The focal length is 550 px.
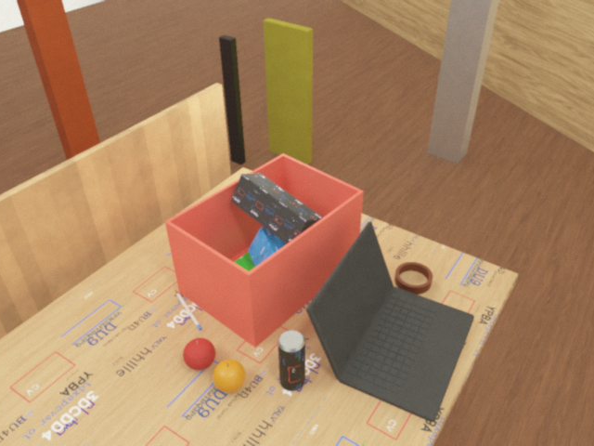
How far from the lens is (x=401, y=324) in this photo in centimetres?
123.7

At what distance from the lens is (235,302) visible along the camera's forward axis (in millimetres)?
1169

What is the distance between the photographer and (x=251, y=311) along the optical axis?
1.14 m

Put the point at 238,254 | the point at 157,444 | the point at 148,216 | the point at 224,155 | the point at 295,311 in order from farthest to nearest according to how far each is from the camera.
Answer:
the point at 224,155 > the point at 148,216 > the point at 238,254 > the point at 295,311 > the point at 157,444

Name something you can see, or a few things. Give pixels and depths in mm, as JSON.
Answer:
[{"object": "box", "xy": [273, 206], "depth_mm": 1231}, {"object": "can", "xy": [291, 360], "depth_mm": 1053}, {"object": "laptop", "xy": [387, 333], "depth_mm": 1219}]

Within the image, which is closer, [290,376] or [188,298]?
[290,376]

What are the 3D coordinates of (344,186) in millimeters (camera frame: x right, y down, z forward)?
(116, -89, 1320)

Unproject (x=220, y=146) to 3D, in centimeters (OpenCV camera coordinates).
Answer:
(-24.4, -24.5, 176.1)

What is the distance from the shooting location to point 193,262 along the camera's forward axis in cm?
121.2

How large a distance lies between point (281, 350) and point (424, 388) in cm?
31.0

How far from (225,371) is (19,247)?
0.58 m

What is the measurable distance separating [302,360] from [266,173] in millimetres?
524

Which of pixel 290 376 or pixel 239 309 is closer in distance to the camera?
pixel 290 376

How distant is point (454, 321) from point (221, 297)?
0.53 meters

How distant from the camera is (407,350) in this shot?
3.873 feet

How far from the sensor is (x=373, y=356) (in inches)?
46.04

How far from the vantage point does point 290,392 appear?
111.8 centimetres

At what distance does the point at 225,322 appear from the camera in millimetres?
1253
